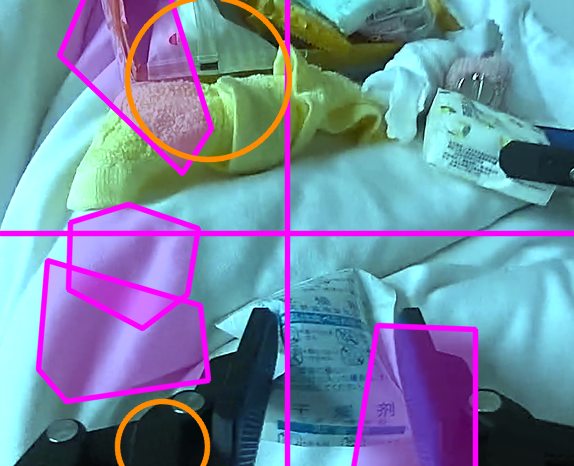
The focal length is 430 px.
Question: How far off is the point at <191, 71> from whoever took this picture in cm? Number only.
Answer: 21.0

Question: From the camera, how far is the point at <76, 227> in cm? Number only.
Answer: 15.9

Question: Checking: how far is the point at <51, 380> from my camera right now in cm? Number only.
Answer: 12.7

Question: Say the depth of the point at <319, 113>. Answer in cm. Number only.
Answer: 20.8

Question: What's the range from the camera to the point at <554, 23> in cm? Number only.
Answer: 128.5

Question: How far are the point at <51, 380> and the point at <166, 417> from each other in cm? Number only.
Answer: 8.1

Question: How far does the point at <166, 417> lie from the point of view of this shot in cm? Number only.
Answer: 7.5

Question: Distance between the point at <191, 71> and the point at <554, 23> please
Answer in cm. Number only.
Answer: 168.5

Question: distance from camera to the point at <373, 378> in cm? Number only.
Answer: 11.5

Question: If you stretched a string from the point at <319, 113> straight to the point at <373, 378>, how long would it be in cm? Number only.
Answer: 13.7

